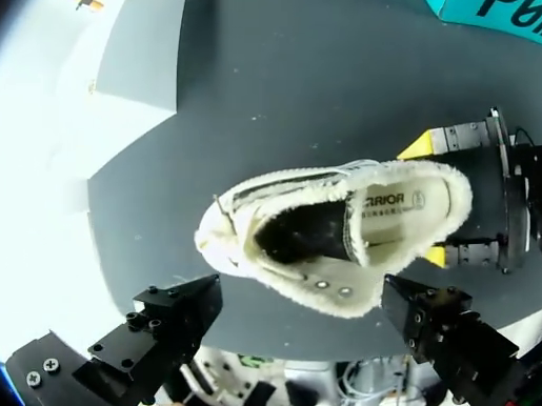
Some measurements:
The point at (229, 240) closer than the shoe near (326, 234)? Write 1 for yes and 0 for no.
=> 0
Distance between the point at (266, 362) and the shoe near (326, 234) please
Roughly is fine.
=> The point at (266, 362) and the shoe near (326, 234) are 1411 mm apart.
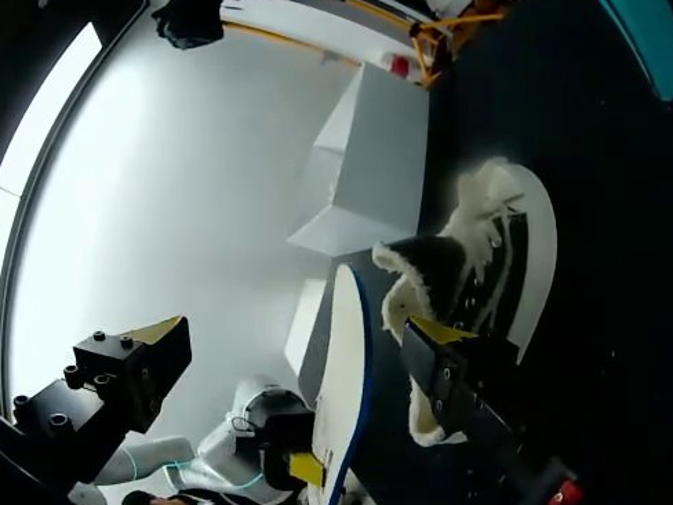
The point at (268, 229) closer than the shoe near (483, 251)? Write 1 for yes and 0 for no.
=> 0
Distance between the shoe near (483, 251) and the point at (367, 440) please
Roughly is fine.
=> The shoe near (483, 251) and the point at (367, 440) are 324 mm apart.
